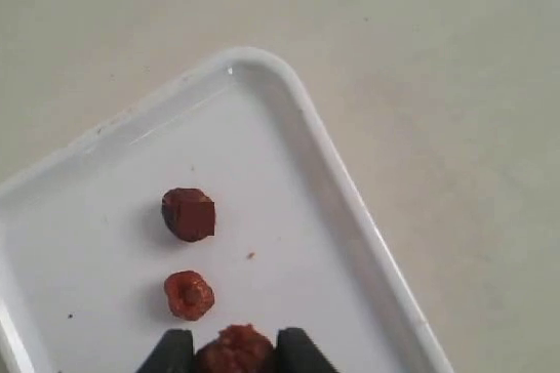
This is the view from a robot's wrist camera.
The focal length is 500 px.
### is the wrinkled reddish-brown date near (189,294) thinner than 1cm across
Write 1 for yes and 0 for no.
0

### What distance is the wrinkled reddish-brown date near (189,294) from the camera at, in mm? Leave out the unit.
233

